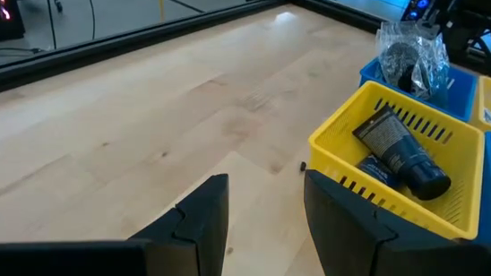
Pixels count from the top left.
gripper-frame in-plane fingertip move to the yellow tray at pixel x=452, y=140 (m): right by 0.19 and down by 0.05
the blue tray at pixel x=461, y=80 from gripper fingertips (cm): 40
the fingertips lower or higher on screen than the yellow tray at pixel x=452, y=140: lower
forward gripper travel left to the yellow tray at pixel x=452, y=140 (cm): 16
